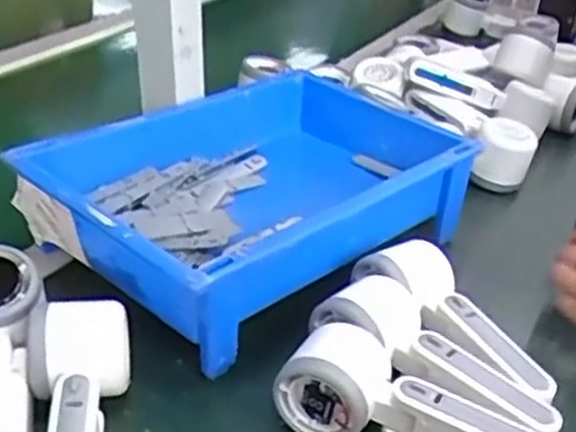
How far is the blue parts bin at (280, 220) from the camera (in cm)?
60.7
